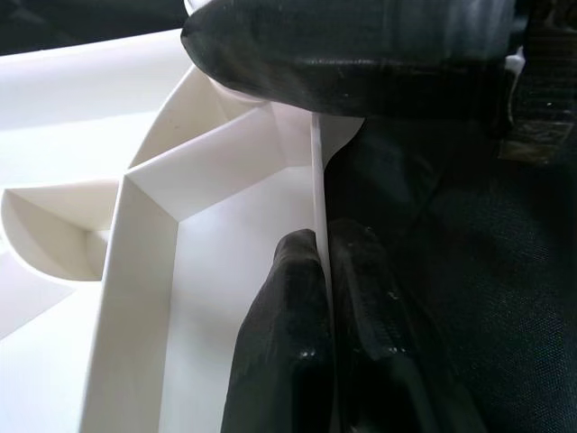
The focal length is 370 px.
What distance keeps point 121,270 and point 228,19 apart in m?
0.077

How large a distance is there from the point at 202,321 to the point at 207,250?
0.089ft

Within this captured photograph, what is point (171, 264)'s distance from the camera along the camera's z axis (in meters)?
0.139

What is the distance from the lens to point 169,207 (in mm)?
143

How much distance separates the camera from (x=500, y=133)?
0.066 meters

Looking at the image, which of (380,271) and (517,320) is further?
(517,320)

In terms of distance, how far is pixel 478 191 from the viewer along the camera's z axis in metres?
0.146

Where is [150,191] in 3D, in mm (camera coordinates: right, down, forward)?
(-52, -9, 134)

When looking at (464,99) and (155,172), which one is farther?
(155,172)

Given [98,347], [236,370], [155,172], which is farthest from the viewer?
[155,172]

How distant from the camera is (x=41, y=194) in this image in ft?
0.499

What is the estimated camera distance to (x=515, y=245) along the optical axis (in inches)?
5.33

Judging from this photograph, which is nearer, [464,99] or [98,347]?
[464,99]

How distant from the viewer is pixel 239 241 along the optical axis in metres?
0.138

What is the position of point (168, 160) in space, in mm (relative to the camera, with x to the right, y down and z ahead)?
(-42, -19, 124)

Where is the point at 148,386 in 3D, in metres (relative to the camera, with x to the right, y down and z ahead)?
(-0.043, 0.052, 0.109)

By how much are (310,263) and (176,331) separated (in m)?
0.075

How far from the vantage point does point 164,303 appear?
0.128 meters

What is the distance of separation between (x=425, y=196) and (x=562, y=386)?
76 mm

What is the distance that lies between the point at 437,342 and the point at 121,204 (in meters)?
0.103

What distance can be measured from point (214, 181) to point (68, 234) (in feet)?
0.252

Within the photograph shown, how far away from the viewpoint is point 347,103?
6.9cm

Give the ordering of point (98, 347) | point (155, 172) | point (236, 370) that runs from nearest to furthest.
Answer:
point (236, 370) < point (98, 347) < point (155, 172)
